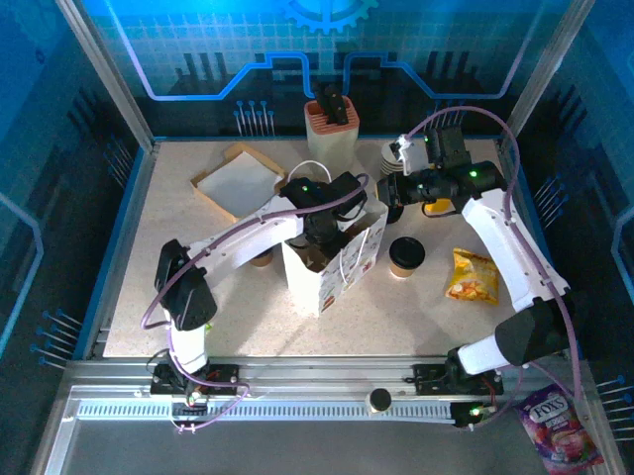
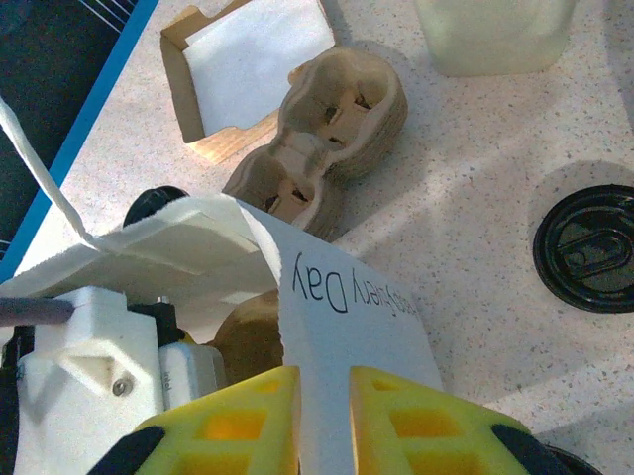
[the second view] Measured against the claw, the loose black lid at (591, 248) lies right.
